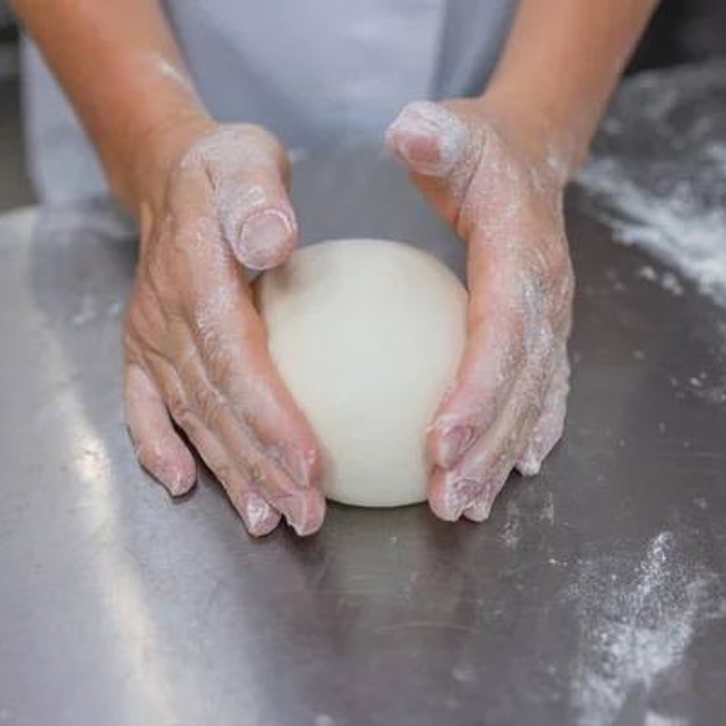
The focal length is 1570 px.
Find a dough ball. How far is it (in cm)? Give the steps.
Pixel: (365, 358)
Endpoints: (349, 240), (387, 505)
Apparent span = √((387 - 349)² + (505 - 240)²) = 268 px
Real span ≈ 11.0 cm
Depth = focal length · real span / apparent span = 1570 · 11.0 / 268 = 64.4 cm
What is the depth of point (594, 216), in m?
0.816
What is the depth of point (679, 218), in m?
0.819
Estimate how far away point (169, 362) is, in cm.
67.4
